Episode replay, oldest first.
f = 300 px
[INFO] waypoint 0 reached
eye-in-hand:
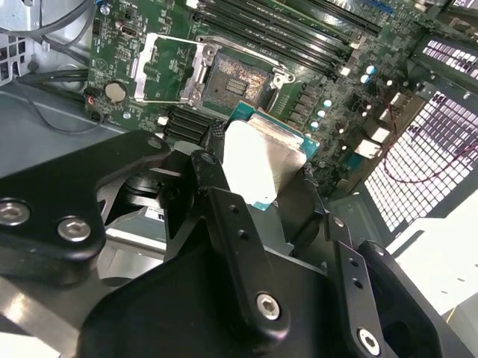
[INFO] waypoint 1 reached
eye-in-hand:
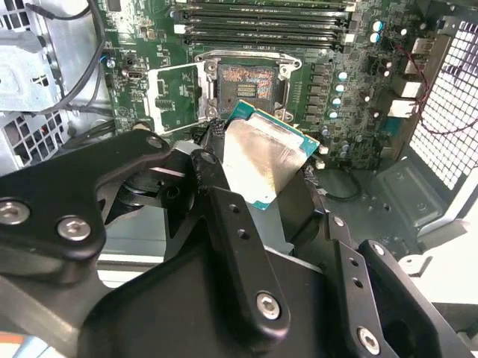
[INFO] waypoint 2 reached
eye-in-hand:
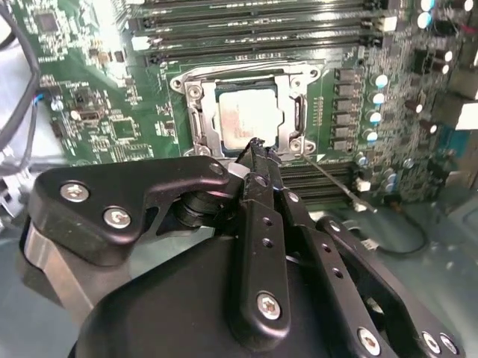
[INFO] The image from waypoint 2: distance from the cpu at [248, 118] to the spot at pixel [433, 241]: 16.4 centimetres
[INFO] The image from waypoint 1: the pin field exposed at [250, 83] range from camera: 29.4 centimetres
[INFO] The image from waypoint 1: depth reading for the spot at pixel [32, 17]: 27.3 centimetres
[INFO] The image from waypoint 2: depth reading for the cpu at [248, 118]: 20.9 centimetres
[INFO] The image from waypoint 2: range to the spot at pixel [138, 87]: 20.4 centimetres
